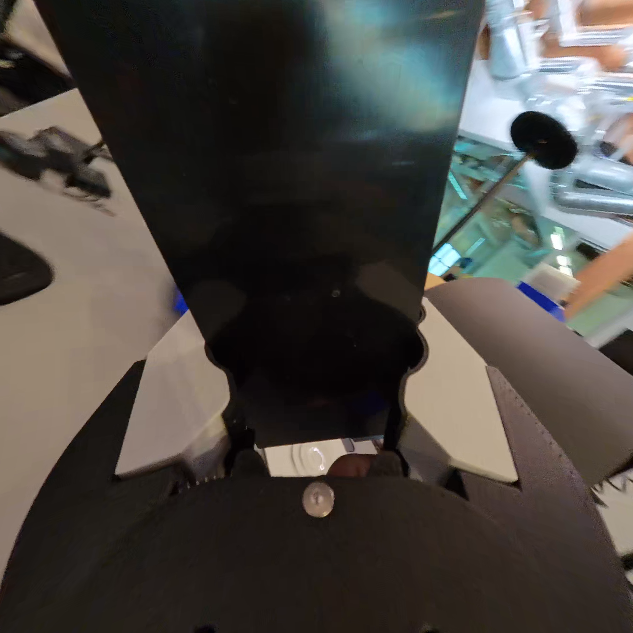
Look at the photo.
Out of the glossy black panel seen at [274, 154] and pixel [529, 362], which one is the farther away?
=> pixel [529, 362]
Need depth of pixel [558, 53] from the camera. Give it in inches. Digits only.
=> 95.3
Estimate the camera's range to pixel [12, 403]. Give it in inches. Digits only.
=> 9.7
Measure how far pixel [318, 143] and the glossy black panel seen at [274, 154] are from each other. Give it in inches. Digits only.
=> 0.4
Estimate the real-world distance between pixel [306, 218] and pixel [155, 443]. Give it in inches. Digits only.
=> 2.6
More than 28 in between the camera and pixel [548, 146]?
=> Yes.
Next, the distance between pixel [548, 146] and pixel [529, 362]. Give it in inches. Digits only.
=> 67.0
